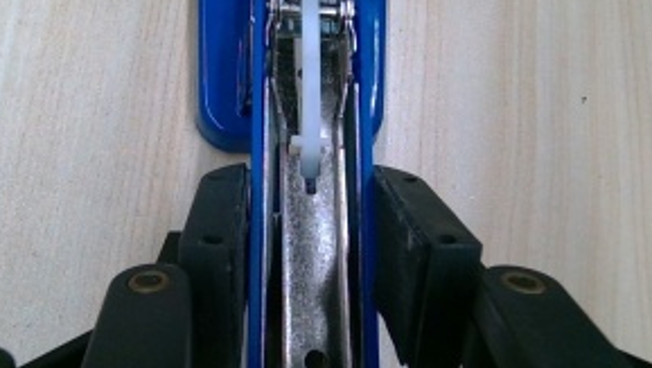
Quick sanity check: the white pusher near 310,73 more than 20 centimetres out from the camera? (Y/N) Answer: N
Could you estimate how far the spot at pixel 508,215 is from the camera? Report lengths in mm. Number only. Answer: 146
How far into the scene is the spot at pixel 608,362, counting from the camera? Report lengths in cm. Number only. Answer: 6.0
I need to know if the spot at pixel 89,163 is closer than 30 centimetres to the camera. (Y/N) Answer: Y
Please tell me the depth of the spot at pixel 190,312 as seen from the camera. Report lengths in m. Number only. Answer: 0.063
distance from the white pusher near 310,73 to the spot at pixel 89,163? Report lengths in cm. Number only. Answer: 6.7
